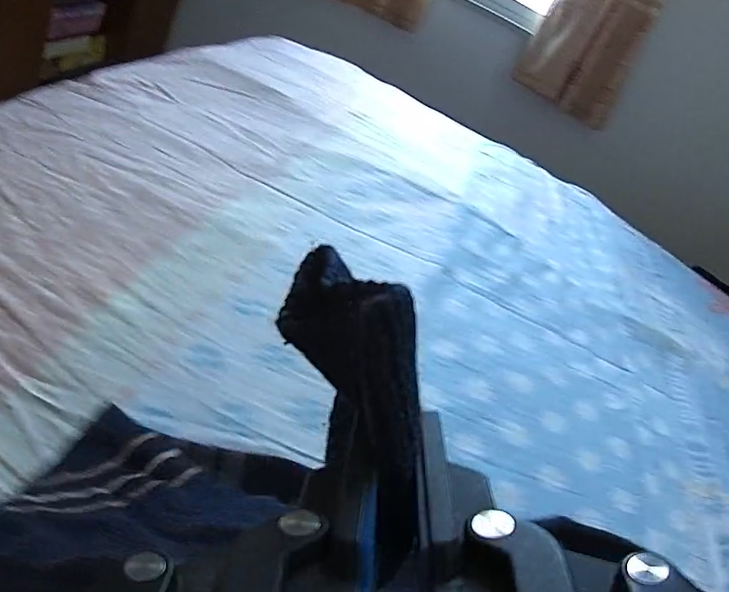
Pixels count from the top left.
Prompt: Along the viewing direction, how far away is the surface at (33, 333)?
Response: 30 cm

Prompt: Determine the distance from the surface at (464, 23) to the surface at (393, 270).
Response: 160 cm

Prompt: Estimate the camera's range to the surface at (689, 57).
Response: 154 cm

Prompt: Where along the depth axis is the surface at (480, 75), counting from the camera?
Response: 182 cm

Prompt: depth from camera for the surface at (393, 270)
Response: 56 cm

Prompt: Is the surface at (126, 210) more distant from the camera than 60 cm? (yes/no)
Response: no

